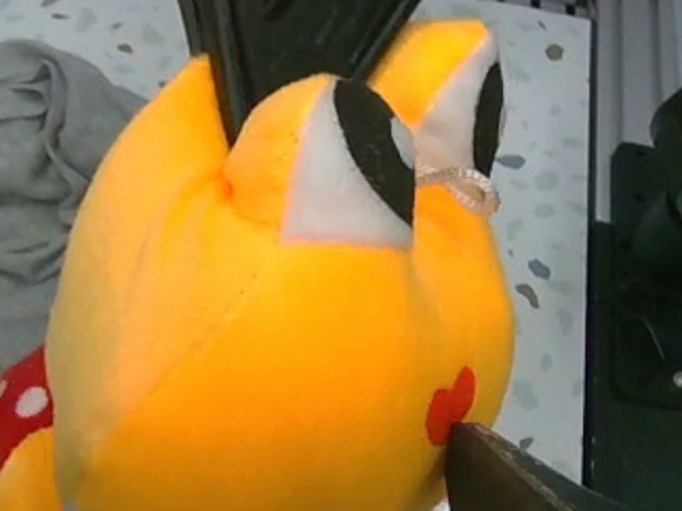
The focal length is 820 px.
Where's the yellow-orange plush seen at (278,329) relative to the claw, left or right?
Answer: Right.
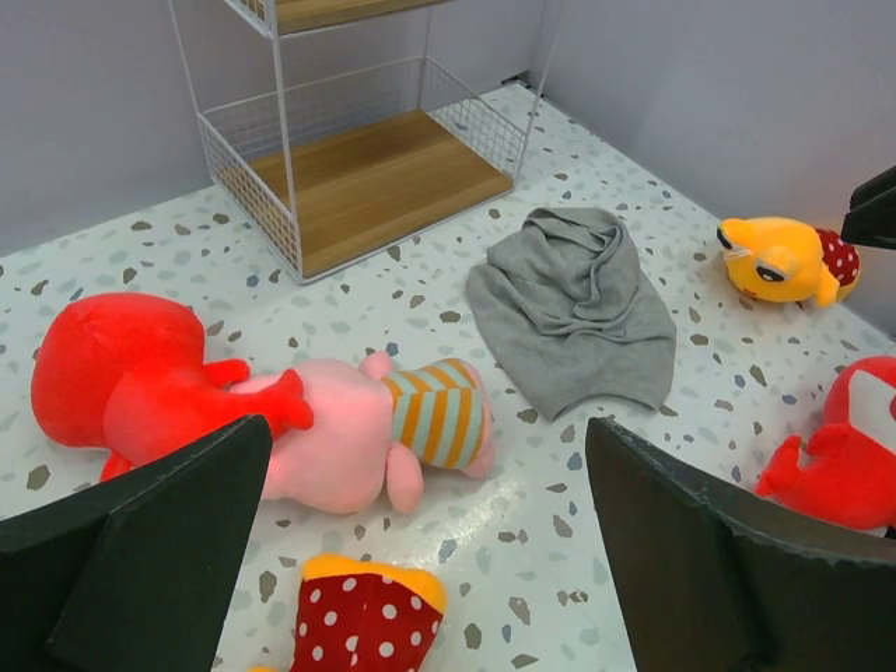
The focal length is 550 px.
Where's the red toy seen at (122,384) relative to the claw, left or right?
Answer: Left.
